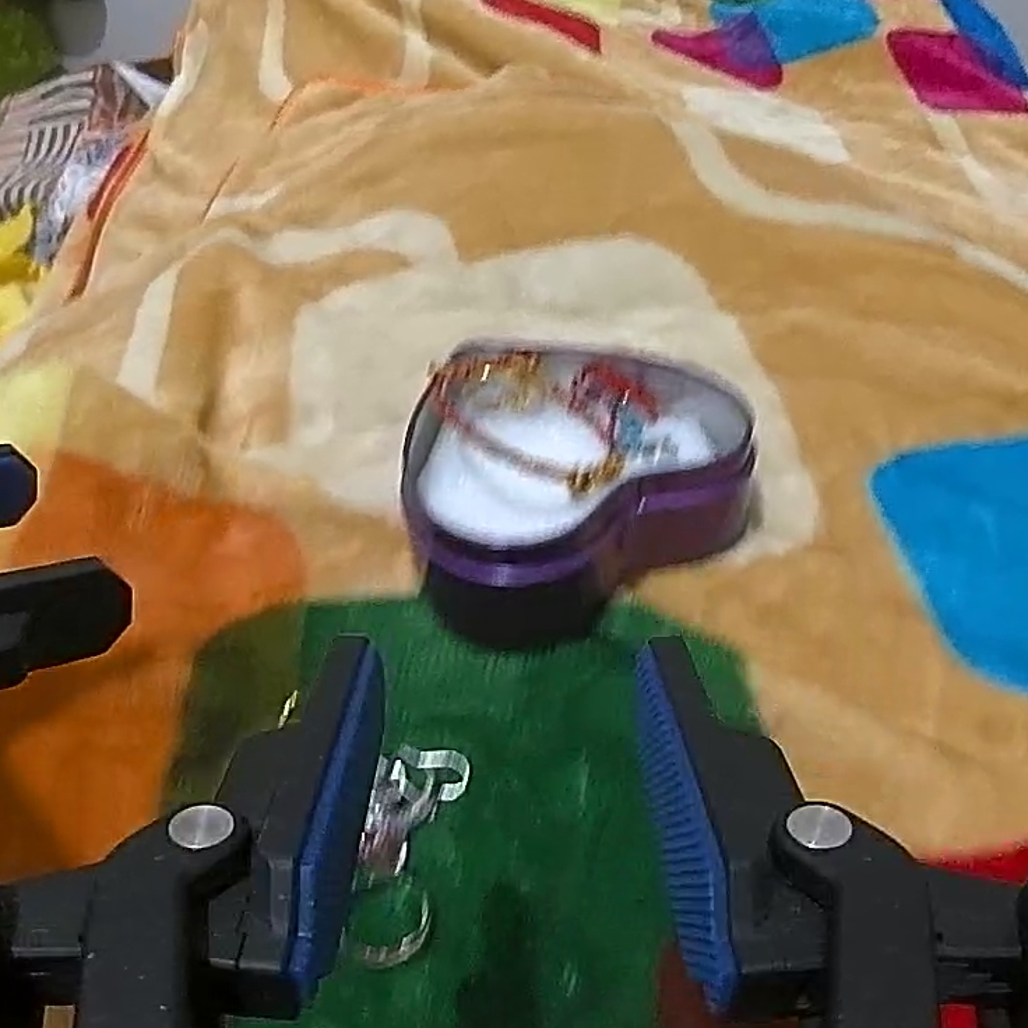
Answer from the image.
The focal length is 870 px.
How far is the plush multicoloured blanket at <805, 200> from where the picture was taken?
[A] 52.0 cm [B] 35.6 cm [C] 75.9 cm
[B] 35.6 cm
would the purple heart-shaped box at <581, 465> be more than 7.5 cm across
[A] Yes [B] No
[A] Yes
